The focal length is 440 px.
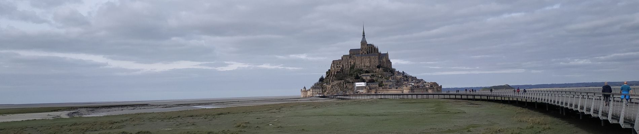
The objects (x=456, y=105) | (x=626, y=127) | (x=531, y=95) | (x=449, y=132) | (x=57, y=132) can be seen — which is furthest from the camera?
(x=456, y=105)

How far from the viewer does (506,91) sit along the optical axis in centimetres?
4991

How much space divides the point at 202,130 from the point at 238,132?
2519 mm

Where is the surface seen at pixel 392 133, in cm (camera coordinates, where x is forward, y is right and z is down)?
(1991, 328, 301)

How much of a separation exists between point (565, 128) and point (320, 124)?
1241cm

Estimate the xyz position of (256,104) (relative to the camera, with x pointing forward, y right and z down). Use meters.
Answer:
(77.38, -10.99, 6.54)

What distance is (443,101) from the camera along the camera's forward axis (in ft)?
184

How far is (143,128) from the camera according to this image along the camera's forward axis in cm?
2642

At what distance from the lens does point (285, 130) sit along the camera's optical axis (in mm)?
23250

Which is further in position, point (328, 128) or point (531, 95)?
point (531, 95)

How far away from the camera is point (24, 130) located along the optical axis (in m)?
28.2

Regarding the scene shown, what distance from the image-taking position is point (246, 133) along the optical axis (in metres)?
21.7

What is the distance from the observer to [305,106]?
52812 mm

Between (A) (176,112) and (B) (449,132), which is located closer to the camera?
(B) (449,132)

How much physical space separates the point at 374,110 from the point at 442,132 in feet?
61.0

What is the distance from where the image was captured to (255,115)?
37.2 m

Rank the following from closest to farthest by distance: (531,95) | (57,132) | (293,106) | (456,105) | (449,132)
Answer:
(449,132)
(57,132)
(531,95)
(456,105)
(293,106)

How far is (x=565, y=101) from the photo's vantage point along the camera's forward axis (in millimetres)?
21344

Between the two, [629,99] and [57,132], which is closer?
[629,99]

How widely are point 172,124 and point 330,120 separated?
414 inches

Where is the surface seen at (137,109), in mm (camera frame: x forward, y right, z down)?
(68125, -27946, 6529)

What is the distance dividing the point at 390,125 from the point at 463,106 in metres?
21.1

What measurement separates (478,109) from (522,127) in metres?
17.2
